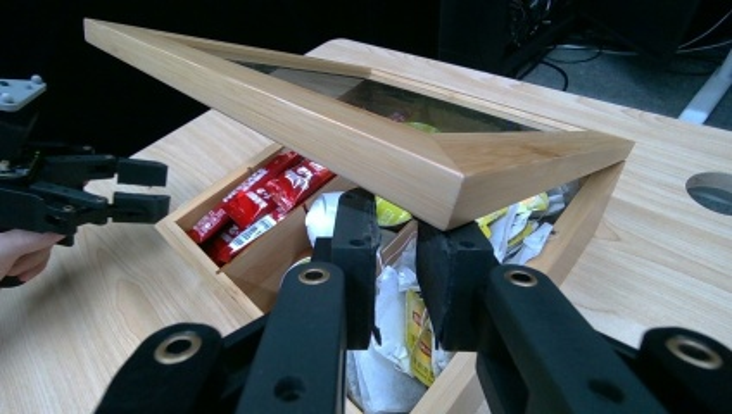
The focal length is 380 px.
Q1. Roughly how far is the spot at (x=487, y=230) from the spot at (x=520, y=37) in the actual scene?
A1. 1593 mm.

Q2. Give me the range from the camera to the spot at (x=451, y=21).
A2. 1429 mm.

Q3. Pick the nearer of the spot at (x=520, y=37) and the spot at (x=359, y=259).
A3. The spot at (x=359, y=259).

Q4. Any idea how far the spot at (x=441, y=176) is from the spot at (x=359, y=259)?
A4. 24 mm.

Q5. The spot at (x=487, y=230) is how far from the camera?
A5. 229 mm.

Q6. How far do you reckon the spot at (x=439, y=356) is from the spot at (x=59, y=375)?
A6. 289 mm.

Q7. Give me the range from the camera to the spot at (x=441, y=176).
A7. 77 mm.

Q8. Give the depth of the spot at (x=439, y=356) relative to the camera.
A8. 183 mm.

